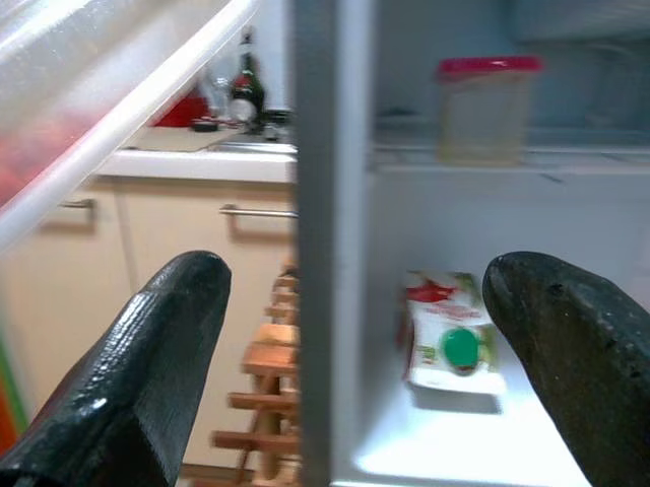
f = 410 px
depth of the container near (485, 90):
291 mm
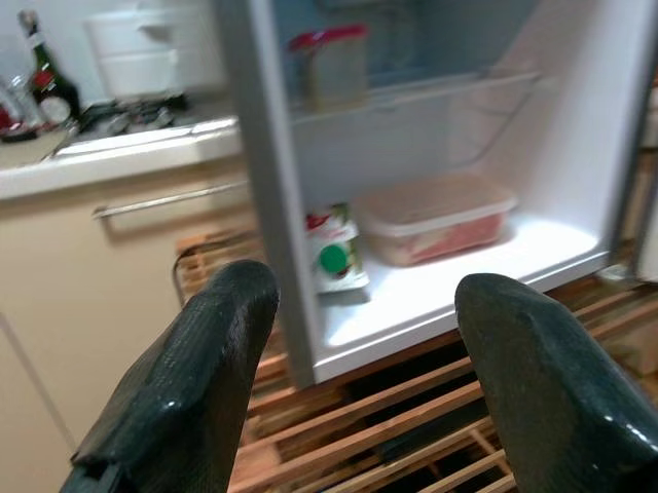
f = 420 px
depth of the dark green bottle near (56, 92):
926 mm
